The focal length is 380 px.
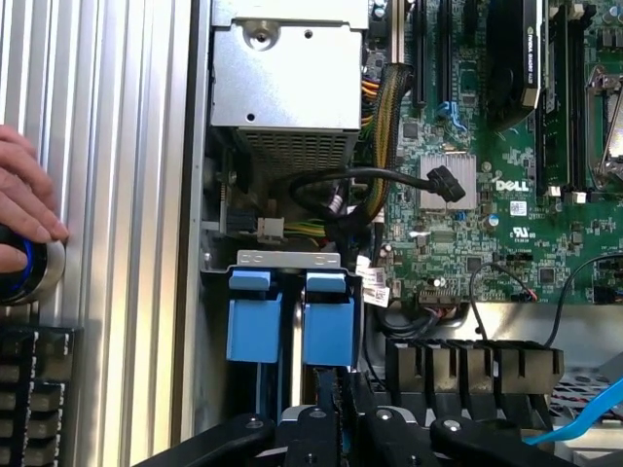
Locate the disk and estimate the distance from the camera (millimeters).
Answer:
[327, 333], 164 millimeters

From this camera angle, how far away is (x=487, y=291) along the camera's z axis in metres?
0.303

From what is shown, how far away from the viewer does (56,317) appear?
1.051 feet

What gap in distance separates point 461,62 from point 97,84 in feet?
1.030

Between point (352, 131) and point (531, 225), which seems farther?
point (531, 225)

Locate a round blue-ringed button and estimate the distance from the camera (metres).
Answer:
(34, 272), 0.299 metres

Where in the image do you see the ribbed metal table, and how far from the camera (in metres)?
(107, 146), 0.332 metres

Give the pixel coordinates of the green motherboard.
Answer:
(487, 224)

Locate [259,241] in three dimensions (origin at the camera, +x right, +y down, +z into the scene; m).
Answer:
(-0.030, 0.002, 0.224)

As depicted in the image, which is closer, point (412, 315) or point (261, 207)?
point (261, 207)

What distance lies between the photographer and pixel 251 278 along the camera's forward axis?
0.160 m

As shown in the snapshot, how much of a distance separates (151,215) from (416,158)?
22.7 centimetres

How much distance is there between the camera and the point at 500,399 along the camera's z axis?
22.4 cm

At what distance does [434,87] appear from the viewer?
310 millimetres

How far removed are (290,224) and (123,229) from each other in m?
0.179

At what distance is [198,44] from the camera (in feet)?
0.514

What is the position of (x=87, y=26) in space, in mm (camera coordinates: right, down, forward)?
(-200, -189, 339)

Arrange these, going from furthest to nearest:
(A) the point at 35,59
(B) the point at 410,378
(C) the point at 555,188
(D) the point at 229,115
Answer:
(A) the point at 35,59 → (C) the point at 555,188 → (B) the point at 410,378 → (D) the point at 229,115

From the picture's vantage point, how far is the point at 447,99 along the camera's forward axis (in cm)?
30.6

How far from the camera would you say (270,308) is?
6.46 inches

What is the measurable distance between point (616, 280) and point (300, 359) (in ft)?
0.930
